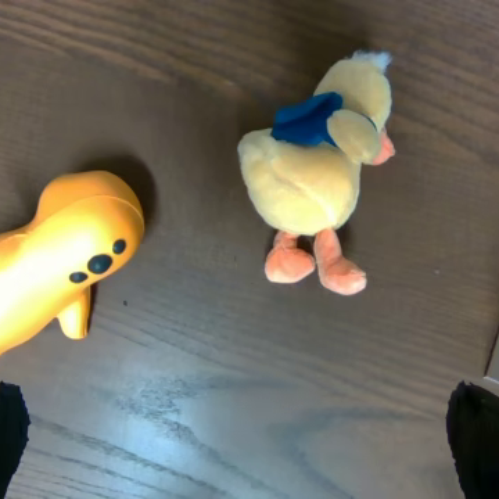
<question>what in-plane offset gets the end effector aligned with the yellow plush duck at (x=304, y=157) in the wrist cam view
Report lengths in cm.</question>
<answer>4.0 cm right, then 0.8 cm up</answer>
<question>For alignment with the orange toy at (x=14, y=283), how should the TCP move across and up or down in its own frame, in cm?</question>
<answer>11.7 cm left, then 5.1 cm down</answer>
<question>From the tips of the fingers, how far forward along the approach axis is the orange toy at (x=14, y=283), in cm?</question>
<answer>13.9 cm</answer>
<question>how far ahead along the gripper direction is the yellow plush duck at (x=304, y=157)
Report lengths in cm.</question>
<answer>17.6 cm</answer>
